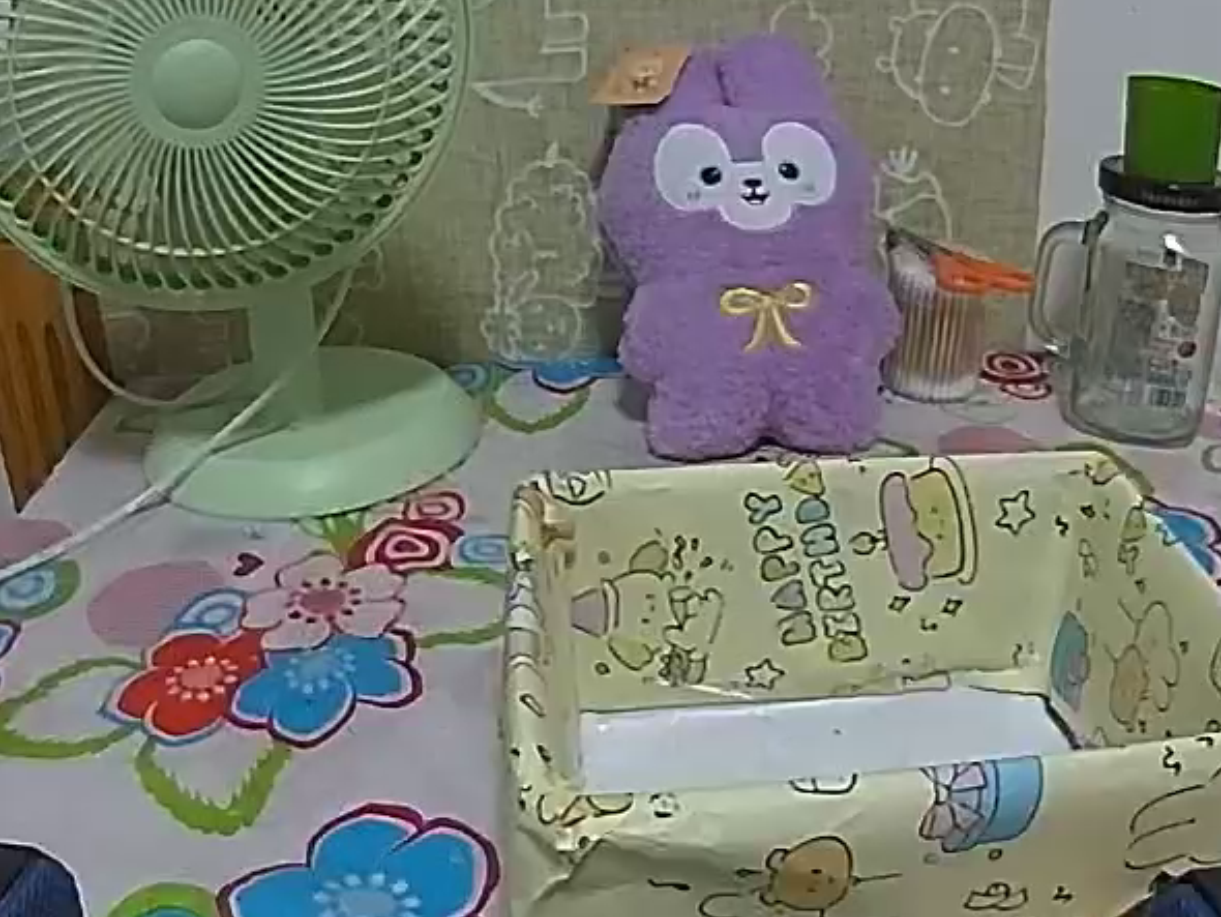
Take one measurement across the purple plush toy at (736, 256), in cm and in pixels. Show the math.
Actual span ≈ 12.3 cm
Edges: (633, 277), (872, 229)
Span in pixels = √((872 − 633)² + (277 − 229)²) = 244 px
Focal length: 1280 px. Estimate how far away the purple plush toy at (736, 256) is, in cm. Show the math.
Distance = focal length × actual span / span in pixels = 1280 × 12.3 / 244 = 64.5 cm
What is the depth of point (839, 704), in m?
0.425
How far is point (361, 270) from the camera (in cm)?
72.4
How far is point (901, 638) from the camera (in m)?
0.418
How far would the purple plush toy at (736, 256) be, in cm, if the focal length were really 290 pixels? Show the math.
Distance = focal length × actual span / span in pixels = 290 × 12.3 / 244 = 14.6 cm
